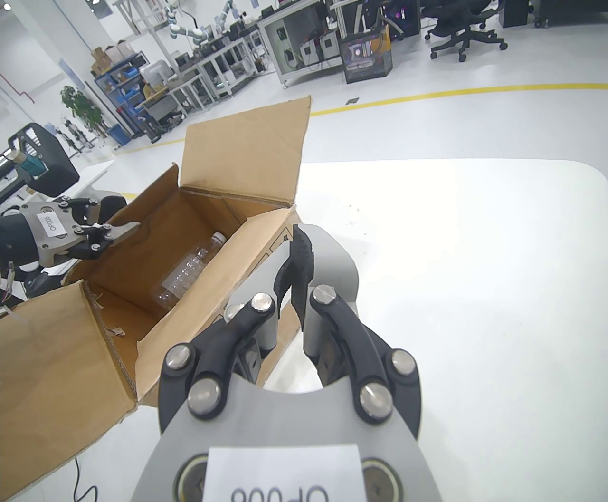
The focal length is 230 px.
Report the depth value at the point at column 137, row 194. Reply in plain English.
The estimated depth of the point at column 137, row 194 from the camera is 289 cm.
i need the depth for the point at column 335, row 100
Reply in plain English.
The distance from the camera to the point at column 335, row 100 is 243 cm.
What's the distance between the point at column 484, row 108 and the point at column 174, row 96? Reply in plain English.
The 3D distance between the point at column 484, row 108 and the point at column 174, row 96 comes to 511 cm.
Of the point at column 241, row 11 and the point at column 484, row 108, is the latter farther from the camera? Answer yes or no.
no
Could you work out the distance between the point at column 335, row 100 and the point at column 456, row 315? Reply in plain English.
The vector from the point at column 335, row 100 to the point at column 456, row 315 has a length of 273 cm.
